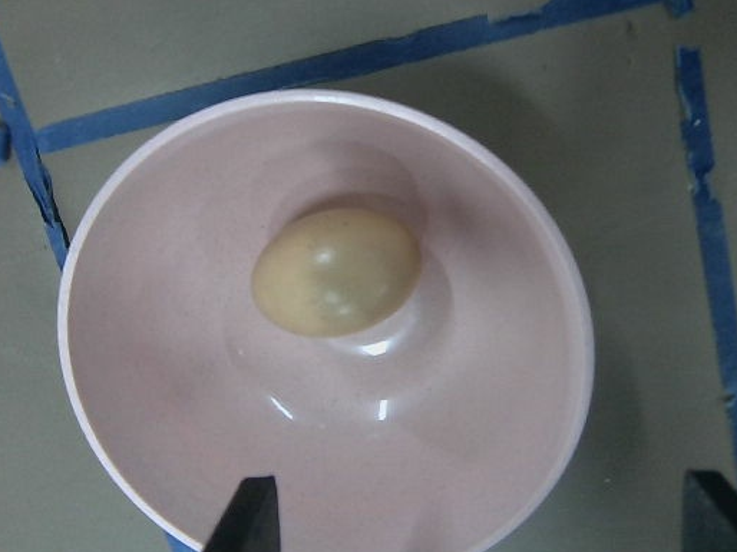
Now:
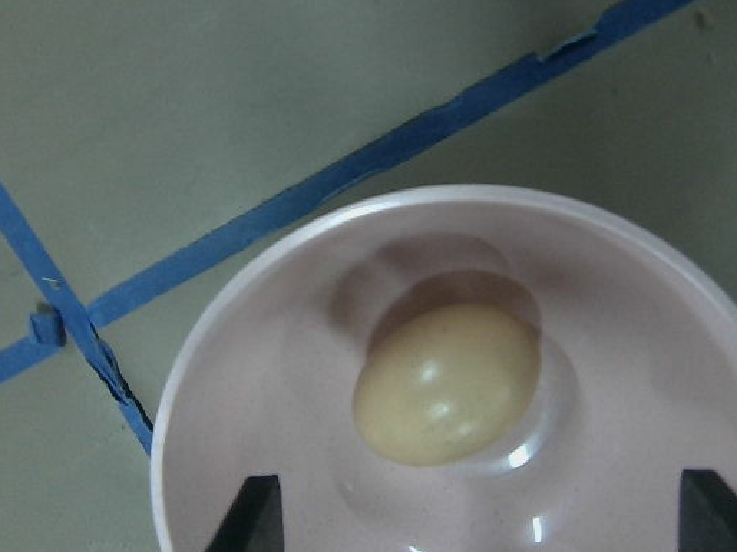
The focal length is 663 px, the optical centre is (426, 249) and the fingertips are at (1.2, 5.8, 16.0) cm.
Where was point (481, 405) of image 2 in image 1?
[360, 296]
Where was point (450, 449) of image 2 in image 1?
[326, 325]
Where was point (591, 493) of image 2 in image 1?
[436, 390]
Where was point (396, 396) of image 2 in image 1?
[290, 270]
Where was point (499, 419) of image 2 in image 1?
[373, 311]
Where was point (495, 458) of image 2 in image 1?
[362, 343]
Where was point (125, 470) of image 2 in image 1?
[39, 286]
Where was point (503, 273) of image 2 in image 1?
[410, 192]
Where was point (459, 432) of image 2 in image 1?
[336, 313]
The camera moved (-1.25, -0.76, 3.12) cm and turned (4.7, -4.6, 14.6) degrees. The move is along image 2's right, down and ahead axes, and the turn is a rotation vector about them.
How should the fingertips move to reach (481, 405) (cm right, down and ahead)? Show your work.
Match in image 1: (360, 296)
Lens distortion: small
With the camera's turn undone = (360, 296) rotated by (-4.7, 4.6, -14.6) degrees = (433, 359)
Parallax in x = 433 - 481 = -48 px
Pixels from centre = 433 - 426 = 7 px
Depth = (focal length * move right - pixels from centre * move ahead) / parallax = (663 * (-1.25) - 7 * 3.12) / (-48) = (-828.75 - 21.84) / (-48) = -850.59 / (-48) = 17.7 cm
Right of the camera = (x - centre x) * depth / focal length = (481 - 426) * 17.7 / 663 = 1.5 cm
Down from the camera = (y - centre y) * depth / focal length = (405 - 249) * 17.7 / 663 = 4.2 cm
Offset = (right, down, depth) - fingertips = (1.5, 4.2, 17.7) - (1.2, 5.8, 16.0) = (0.3, -1.6, 1.7) cm
Would the fingertips close on that exact spot? no
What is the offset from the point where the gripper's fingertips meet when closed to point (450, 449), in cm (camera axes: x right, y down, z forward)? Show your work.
Match in image 1: (326, 325)
Lens distortion: small
With the camera's turn undone = (326, 325) rotated by (-4.7, 4.6, -14.6) degrees = (408, 396)
Parallax in y = 396 - 449 = -53 px
Pixels from centre = 396 - 249 = 147 px
Depth = (focal length * move down - pixels from centre * move ahead) / parallax = (663 * (-0.76) - 147 * 3.12) / (-53) = (-503.88 - 458.64) / (-53) = -962.52 / (-53) = 18.2 cm
Right of the camera = (x - centre x) * depth / focal length = (450 - 426) * 18.2 / 663 = 0.7 cm
Down from the camera = (y - centre y) * depth / focal length = (449 - 249) * 18.2 / 663 = 5.5 cm
Offset = (right, down, depth) - fingertips = (0.7, 5.5, 18.2) - (1.2, 5.8, 16.0) = (-0.5, -0.3, 2.2) cm
Would the fingertips close on that exact spot? no
